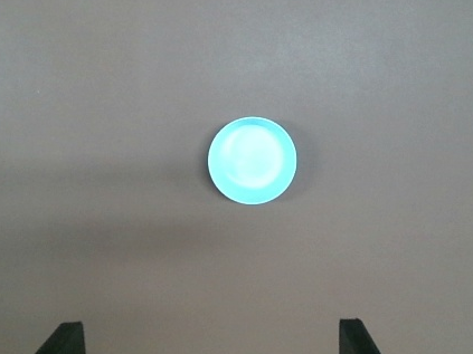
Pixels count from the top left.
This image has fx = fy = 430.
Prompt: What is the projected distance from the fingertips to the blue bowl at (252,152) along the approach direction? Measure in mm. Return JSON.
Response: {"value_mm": 447}

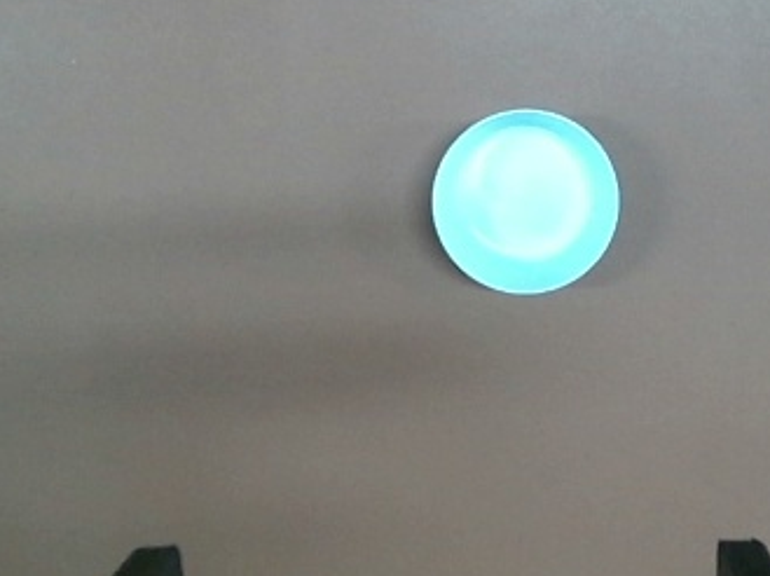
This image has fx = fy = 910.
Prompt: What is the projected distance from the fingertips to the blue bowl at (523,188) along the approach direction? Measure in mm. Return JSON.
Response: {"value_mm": 444}

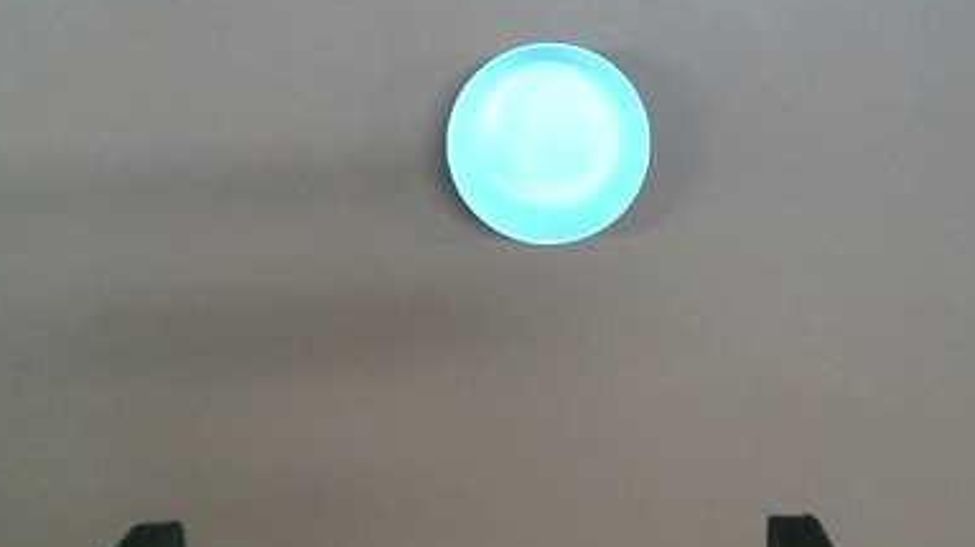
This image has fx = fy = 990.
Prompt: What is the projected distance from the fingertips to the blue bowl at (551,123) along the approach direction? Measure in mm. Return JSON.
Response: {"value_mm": 442}

